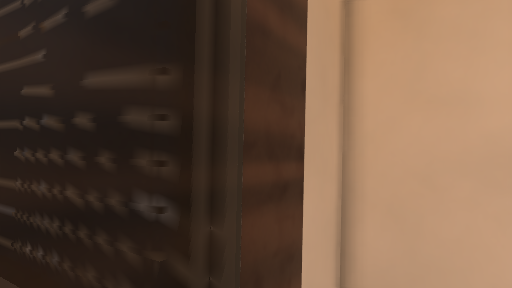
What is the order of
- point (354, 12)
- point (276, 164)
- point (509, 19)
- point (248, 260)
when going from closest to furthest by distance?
point (248, 260)
point (276, 164)
point (509, 19)
point (354, 12)

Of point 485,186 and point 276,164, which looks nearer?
point 276,164

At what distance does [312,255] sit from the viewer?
1.489ft

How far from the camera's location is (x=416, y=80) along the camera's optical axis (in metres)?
0.499

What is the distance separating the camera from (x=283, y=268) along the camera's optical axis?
251 mm

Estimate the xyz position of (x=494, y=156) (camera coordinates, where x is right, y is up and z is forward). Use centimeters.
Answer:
(32.7, -1.7, 44.5)

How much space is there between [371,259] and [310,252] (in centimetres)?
14.5

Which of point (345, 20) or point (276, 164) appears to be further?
point (345, 20)

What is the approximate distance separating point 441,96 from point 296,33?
325 mm

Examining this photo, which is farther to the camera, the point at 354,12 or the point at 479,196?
the point at 354,12

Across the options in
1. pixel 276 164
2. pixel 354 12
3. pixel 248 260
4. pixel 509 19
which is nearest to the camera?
pixel 248 260

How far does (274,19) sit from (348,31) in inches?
14.56

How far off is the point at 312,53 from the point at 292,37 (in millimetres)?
195

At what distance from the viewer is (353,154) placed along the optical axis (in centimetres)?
54.9

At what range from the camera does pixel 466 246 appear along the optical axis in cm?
46.0

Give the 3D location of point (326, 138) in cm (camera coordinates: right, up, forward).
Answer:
(10.7, 0.8, 49.3)

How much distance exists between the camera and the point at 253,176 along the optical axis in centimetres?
21.3

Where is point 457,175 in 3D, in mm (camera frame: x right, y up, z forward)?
(290, -45, 467)

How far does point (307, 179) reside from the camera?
0.435 metres

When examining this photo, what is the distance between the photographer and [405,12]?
20.05 inches

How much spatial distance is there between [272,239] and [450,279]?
37.8 centimetres

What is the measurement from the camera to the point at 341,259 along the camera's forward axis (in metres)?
0.556

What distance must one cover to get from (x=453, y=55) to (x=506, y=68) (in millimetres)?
67
